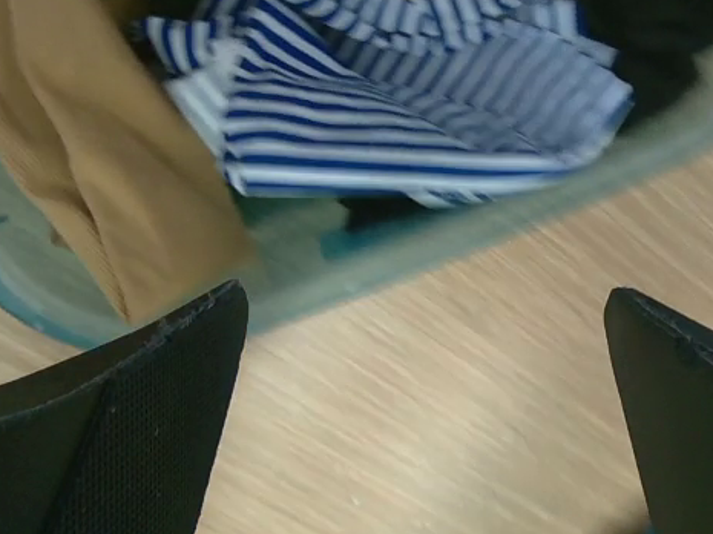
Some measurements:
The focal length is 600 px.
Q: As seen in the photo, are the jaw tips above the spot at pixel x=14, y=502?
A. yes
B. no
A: A
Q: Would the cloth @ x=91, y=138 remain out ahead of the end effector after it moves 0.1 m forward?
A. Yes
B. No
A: B
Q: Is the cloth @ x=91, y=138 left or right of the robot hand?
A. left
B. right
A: A
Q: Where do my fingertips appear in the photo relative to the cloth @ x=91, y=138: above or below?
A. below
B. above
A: A
